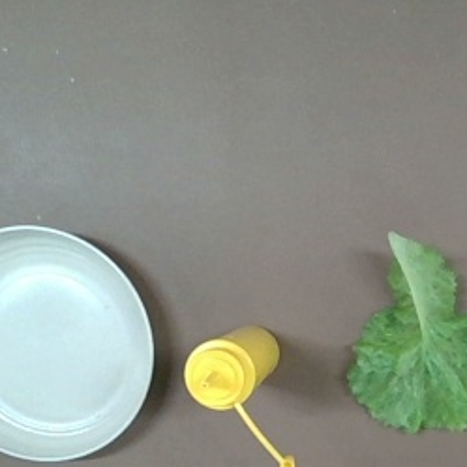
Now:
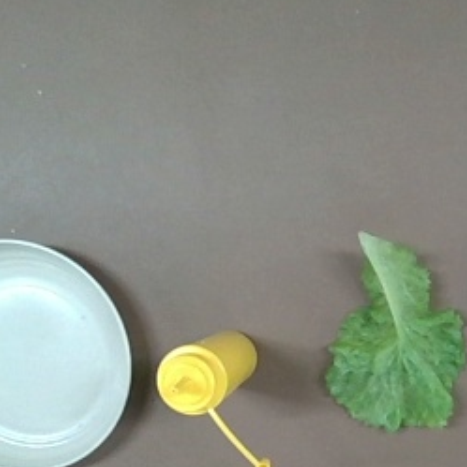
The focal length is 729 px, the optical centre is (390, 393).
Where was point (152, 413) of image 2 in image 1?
[172, 405]
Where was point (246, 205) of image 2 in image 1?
[275, 201]
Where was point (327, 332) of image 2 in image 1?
[350, 331]
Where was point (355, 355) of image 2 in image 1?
[378, 355]
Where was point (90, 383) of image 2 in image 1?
[111, 373]
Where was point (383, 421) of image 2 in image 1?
[403, 422]
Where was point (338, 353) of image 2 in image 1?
[361, 352]
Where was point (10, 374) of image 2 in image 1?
[30, 361]
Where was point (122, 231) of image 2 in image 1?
[149, 222]
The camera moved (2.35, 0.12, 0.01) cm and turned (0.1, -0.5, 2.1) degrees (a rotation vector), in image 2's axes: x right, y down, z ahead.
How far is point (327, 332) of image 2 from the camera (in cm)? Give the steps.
Match in image 1: (350, 331)
Lens distortion: small
With the camera's turn undone = (350, 331) rotated by (-0.1, 0.5, -2.1) degrees = (354, 334)
Parallax in x = 354 − 327 = 27 px
Pixels from centre = 354 − 390 = -36 px
Depth = (focal length × move right − pixels from centre × move ahead) / parallax = (729 × 2.35 − (-36) × 0.01) / 27 = (1713.15 − (-0.36)) / 27 = 1713.51 / 27 = 63.5 cm
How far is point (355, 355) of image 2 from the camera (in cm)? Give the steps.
Match in image 1: (378, 355)
Lens distortion: small
With the camera's turn undone = (378, 355) rotated by (-0.1, 0.5, -2.1) degrees = (383, 357)
Parallax in x = 383 − 355 = 28 px
Pixels from centre = 383 − 390 = -7 px
Depth = (focal length × move right − pixels from centre × move ahead) / parallax = (729 × 2.35 − (-7) × 0.01) / 28 = (1713.15 − (-0.07)) / 28 = 1713.22 / 28 = 61.2 cm
